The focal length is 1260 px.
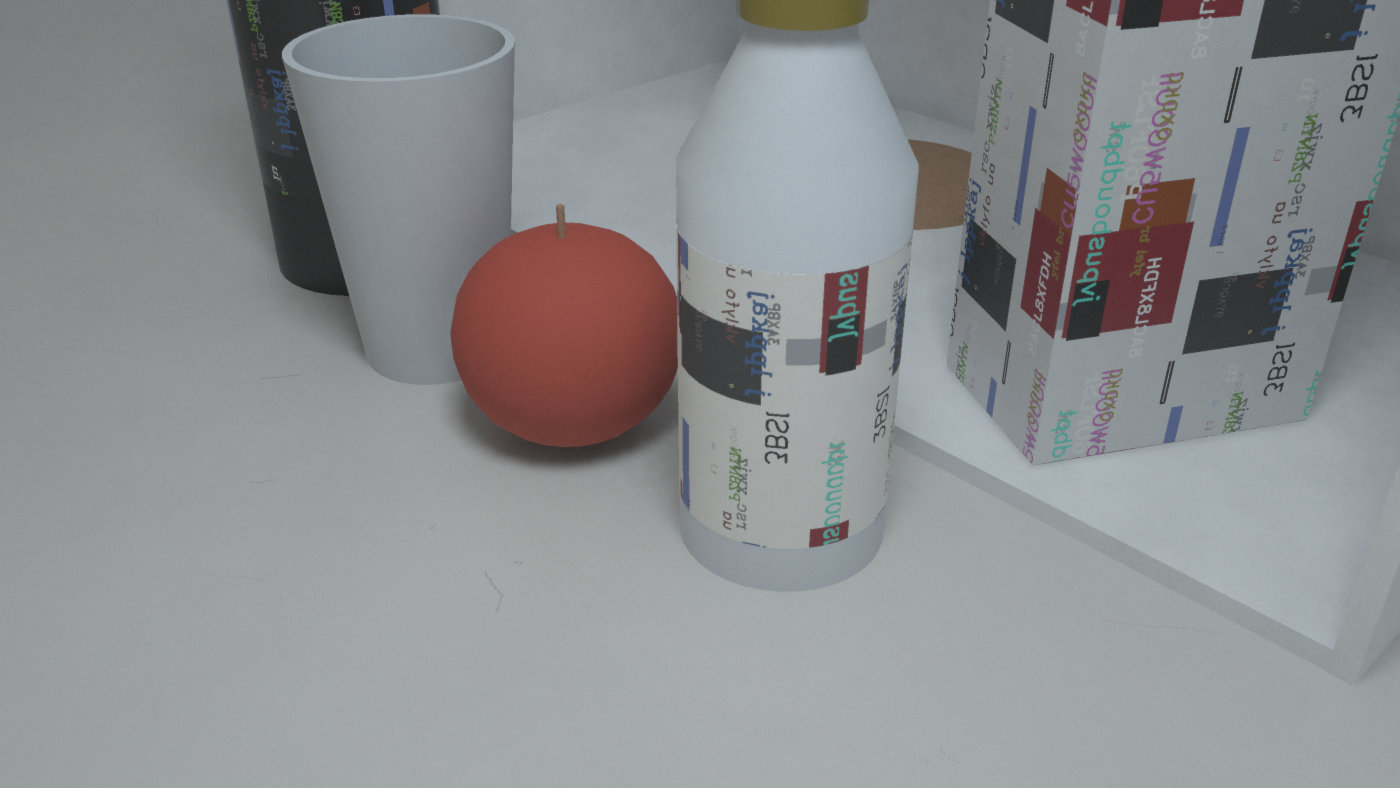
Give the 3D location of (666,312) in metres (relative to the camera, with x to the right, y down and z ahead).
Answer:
(-0.010, -0.025, 0.381)

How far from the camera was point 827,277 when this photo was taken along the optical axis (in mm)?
295

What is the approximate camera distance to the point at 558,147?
61.2 cm

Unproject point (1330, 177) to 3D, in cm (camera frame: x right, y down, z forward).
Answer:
(17.8, -6.1, 35.5)

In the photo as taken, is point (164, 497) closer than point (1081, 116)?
No

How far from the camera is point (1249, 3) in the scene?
31.9 cm

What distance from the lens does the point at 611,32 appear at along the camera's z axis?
66.5cm

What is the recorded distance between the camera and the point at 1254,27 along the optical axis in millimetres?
323

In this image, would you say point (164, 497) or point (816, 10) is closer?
point (816, 10)

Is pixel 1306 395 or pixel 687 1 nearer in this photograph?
pixel 1306 395

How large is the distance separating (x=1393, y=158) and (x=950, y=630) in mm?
300

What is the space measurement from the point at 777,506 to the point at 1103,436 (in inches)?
4.63

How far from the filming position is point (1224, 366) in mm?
382

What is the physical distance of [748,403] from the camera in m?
0.32

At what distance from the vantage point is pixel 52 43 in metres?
0.78

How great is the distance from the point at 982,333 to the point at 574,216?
0.21 m

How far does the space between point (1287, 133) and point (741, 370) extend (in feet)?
0.55
